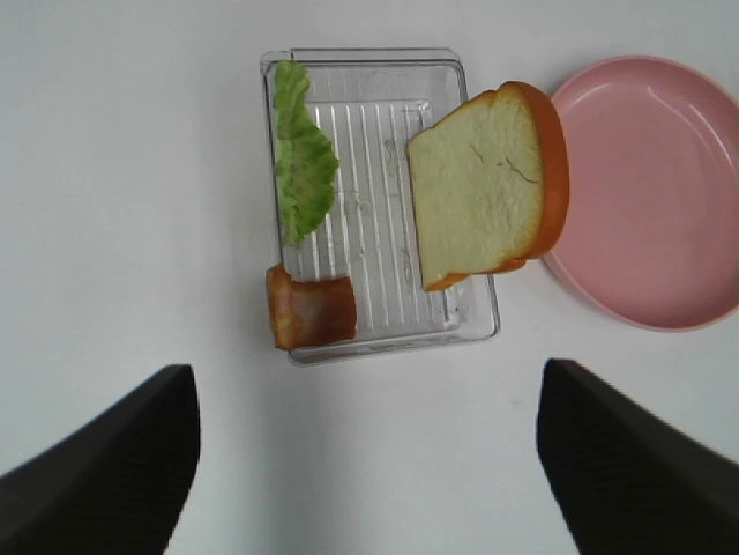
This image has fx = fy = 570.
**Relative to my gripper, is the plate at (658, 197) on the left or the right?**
right

